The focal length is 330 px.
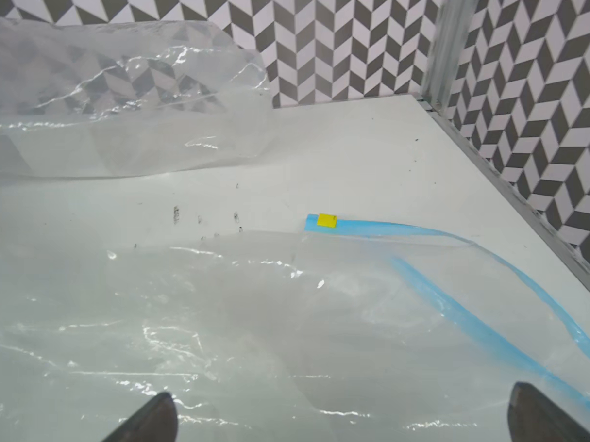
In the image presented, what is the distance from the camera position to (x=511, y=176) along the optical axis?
38.4cm

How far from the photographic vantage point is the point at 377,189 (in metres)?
0.316

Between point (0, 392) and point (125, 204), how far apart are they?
0.143 m

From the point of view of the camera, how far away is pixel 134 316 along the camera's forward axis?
8.54 inches

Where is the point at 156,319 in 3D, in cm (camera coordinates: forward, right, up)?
(21.5, -8.7, -5.9)

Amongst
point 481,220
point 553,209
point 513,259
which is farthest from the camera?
point 553,209

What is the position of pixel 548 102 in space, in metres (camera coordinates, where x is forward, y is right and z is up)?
(0.324, 0.266, 0.116)

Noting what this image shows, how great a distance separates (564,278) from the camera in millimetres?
252

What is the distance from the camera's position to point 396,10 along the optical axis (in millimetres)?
415

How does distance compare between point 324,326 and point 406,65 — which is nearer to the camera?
point 324,326

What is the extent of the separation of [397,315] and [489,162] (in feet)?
0.997

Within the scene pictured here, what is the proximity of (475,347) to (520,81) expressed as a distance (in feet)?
0.992

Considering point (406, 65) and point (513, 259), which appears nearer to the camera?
point (513, 259)

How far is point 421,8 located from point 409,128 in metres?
0.154

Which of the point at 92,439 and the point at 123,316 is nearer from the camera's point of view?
the point at 92,439

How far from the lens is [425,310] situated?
21.6 cm

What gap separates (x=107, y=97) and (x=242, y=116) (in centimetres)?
12.7

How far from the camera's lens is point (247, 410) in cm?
17.7

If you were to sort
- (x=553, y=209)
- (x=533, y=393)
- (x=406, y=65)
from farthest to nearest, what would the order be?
(x=406, y=65) > (x=553, y=209) > (x=533, y=393)

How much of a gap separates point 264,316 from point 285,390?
0.148 ft

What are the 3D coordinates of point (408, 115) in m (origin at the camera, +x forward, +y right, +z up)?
(0.425, 0.154, 0.131)

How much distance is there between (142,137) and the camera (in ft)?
1.027

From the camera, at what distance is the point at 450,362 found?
0.636ft
